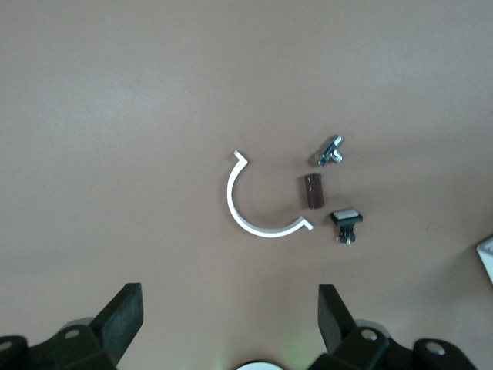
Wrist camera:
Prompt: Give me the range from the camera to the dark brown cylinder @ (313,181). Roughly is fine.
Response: 535 mm.

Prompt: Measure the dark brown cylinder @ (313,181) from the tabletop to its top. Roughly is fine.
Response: 24 mm.

